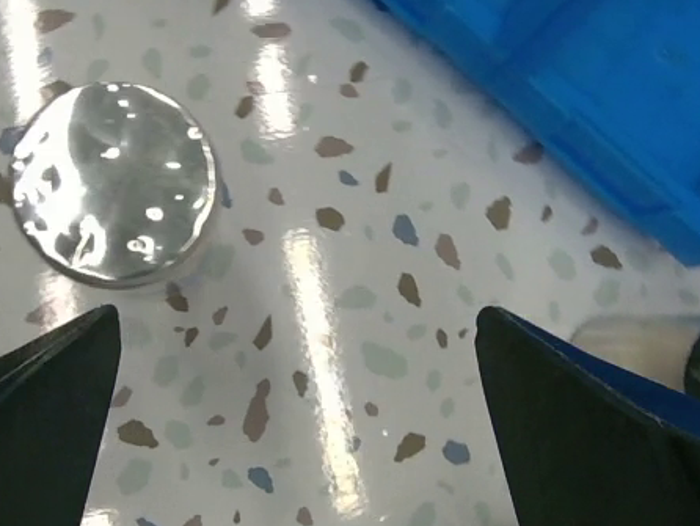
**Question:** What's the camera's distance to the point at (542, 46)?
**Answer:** 292mm

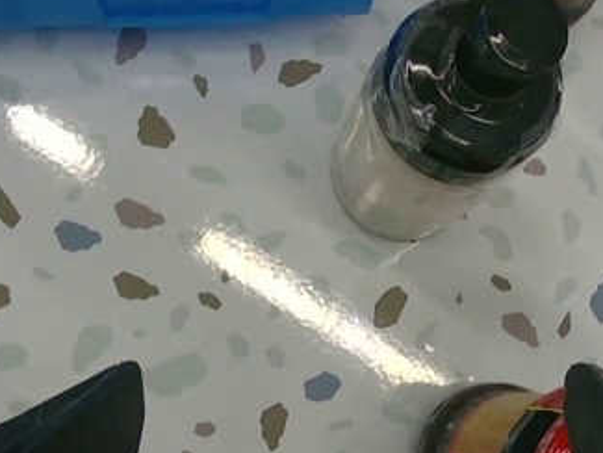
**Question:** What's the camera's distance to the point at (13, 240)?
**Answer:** 311mm

